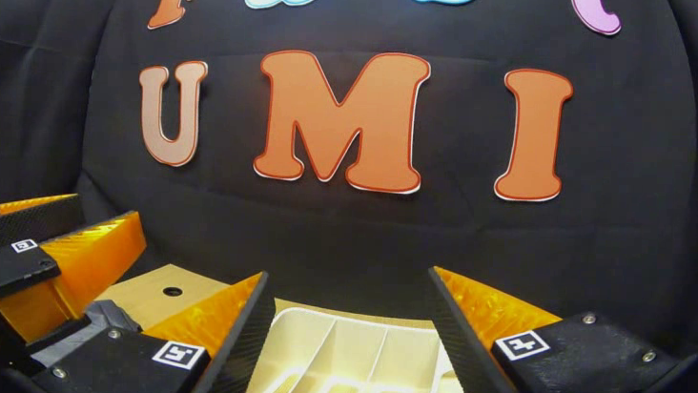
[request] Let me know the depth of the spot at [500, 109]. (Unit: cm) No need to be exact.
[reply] The depth is 49 cm.
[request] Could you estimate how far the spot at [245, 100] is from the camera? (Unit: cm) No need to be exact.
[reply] 62 cm, roughly.
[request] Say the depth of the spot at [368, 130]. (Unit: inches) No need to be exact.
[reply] Somewhere near 22 in.
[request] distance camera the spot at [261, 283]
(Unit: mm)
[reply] Estimated at 139 mm.
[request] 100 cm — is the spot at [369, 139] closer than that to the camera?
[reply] yes
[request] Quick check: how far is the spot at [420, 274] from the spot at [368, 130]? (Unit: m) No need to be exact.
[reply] That's roughly 0.35 m.
